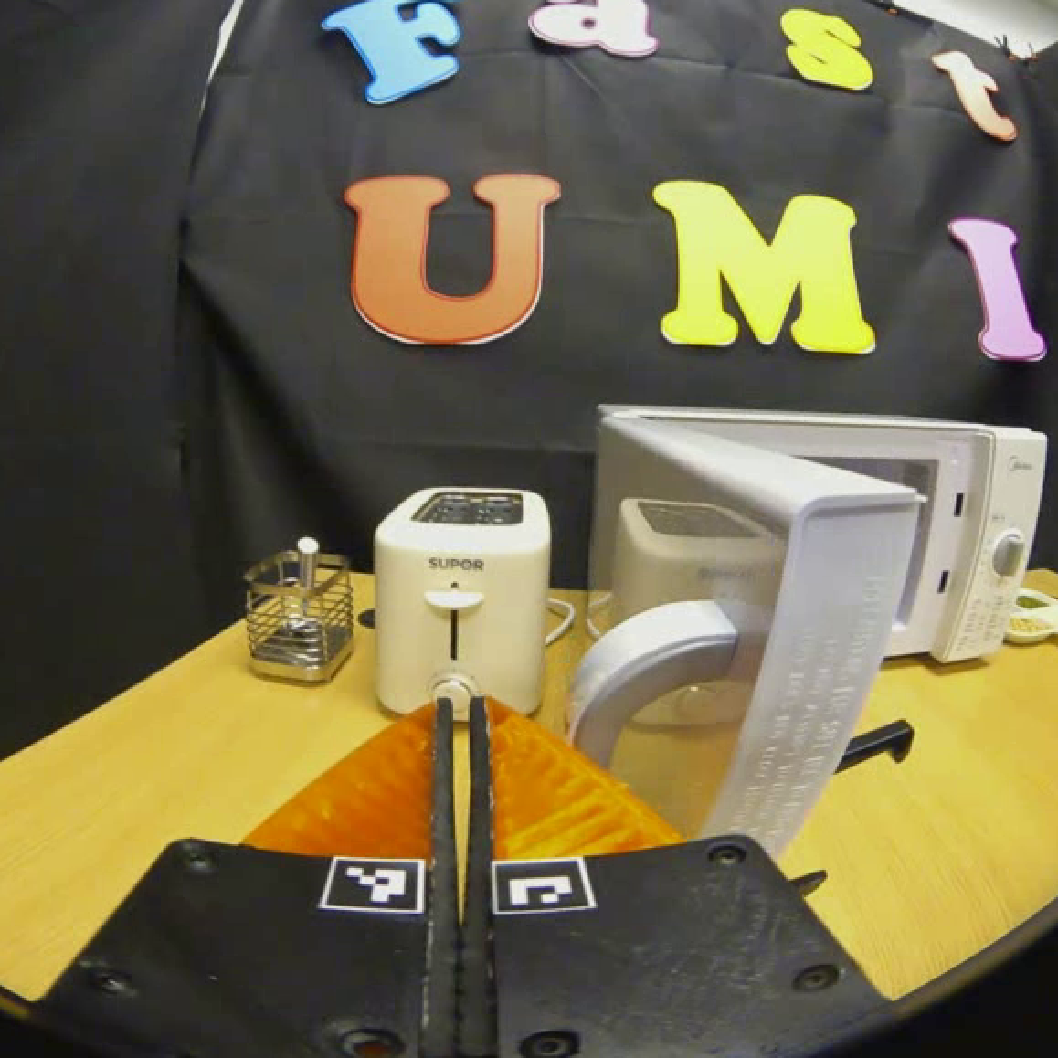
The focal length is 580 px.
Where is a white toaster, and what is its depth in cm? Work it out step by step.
Pixel: (461, 532)
Endpoints: (375, 603), (547, 603)
Size in the image = 547 - 375 = 172 px
Actual size ≈ 11.4 cm
Distance = focal length · actual size / size in the image = 580 · 11.4 / 172 = 38.4 cm
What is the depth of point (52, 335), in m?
0.60
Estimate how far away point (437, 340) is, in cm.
79.6
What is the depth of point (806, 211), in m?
0.73
